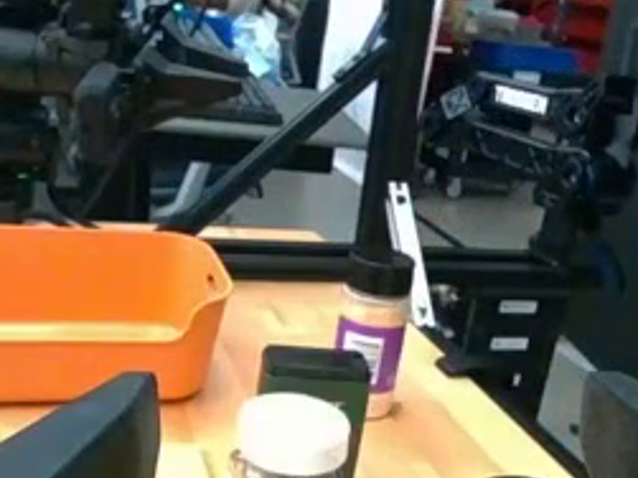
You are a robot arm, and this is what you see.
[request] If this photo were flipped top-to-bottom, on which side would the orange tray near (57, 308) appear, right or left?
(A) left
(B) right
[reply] (A) left
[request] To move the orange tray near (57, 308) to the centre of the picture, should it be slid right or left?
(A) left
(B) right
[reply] (B) right
